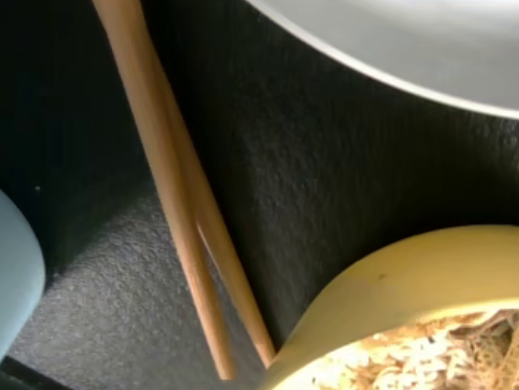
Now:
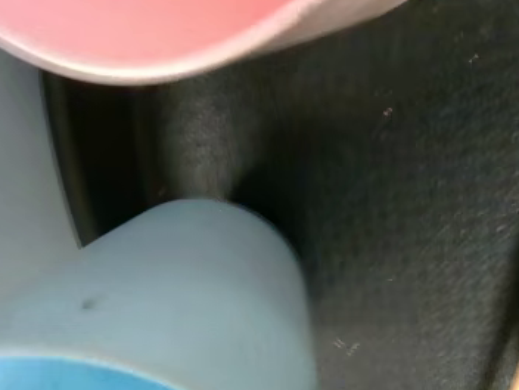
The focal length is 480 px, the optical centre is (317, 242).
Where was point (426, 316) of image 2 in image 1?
[97, 217]
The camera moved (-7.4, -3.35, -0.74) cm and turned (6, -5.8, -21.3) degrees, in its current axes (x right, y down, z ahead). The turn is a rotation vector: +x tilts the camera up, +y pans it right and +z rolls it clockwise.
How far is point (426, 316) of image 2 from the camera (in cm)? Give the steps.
Same point in image 1: (97, 217)
Lens distortion: small
With the camera's turn undone = (97, 217) rotated by (-6, 5.8, 21.3) degrees = (168, 200)
Parallax in x = 168 - 426 = -258 px
Pixels from centre = 168 - 317 = -149 px
Depth = (focal length · move right - pixels from centre · move ahead) / parallax = (480 · (-7.4) - (-149) · (-0.74)) / (-258) = (-3552 - 110.26) / (-258) = -3662.26 / (-258) = 14.2 cm
